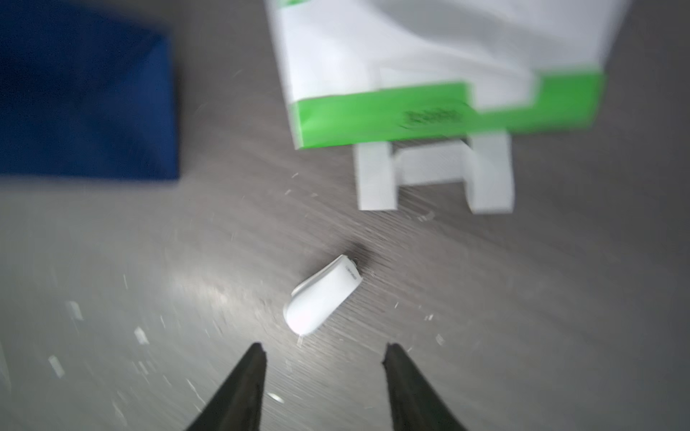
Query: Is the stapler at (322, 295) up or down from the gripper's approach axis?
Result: Down.
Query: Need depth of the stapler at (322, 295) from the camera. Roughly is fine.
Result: Approximately 16 centimeters.
